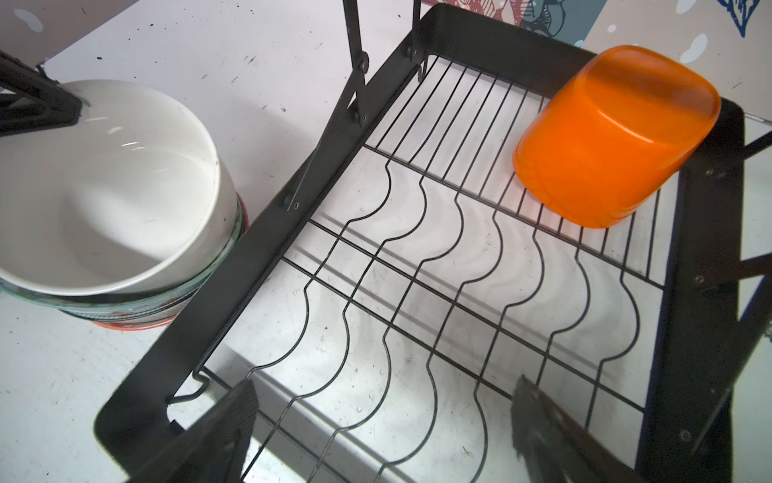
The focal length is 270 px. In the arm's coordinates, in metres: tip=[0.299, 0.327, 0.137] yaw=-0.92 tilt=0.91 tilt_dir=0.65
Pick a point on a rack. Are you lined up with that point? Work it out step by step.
Rack: pixel (424, 135)
Going straight down, the gripper lands at: (381, 382)
Error right in the image ≈ 0.045 m
Error up in the image ≈ 0.216 m
Image right, in the arm's axes = (cos(yaw), sin(yaw)) = (cos(-0.92), sin(-0.92)) = (0.606, -0.796)
Image up, in the arm's axes = (-sin(yaw), cos(yaw)) = (0.796, 0.606)
Move = error right * image right + error up * image up = 0.045 * (0.606, -0.796) + 0.216 * (0.796, 0.606) = (0.199, 0.095) m
Goal = tip + move = (0.299, 0.327) + (0.199, 0.095) = (0.498, 0.422) m
Length of the move = sqrt(0.199^2 + 0.095^2) = 0.221 m
Lined up (within 0.02 m)? 0.221 >= 0.02, so no
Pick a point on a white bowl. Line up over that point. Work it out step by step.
White bowl: pixel (119, 193)
Going straight down, the gripper lands at: (381, 382)
Error right in the image ≈ -0.174 m
Error up in the image ≈ 0.108 m
Image right, in the arm's axes = (cos(yaw), sin(yaw)) = (cos(-0.92), sin(-0.92)) = (0.606, -0.796)
Image up, in the arm's axes = (-sin(yaw), cos(yaw)) = (0.796, 0.606)
Move = error right * image right + error up * image up = -0.174 * (0.606, -0.796) + 0.108 * (0.796, 0.606) = (-0.019, 0.204) m
Goal = tip + move = (0.299, 0.327) + (-0.019, 0.204) = (0.280, 0.531) m
Length of the move = sqrt((-0.019)^2 + 0.204^2) = 0.205 m
Lined up before moving (within 0.02 m)? 0.205 >= 0.02, so no
